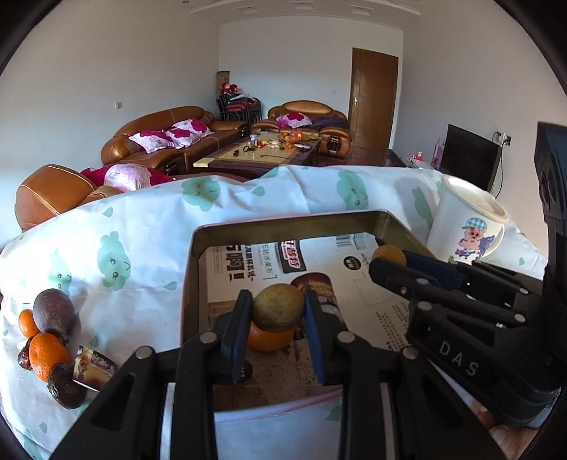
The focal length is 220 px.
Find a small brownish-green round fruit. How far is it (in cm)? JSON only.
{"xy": [278, 305], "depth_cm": 10.2}
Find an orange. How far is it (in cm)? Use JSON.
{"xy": [262, 340], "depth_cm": 12.7}
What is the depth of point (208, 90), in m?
3.206
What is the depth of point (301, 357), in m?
0.138
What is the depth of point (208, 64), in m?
2.938
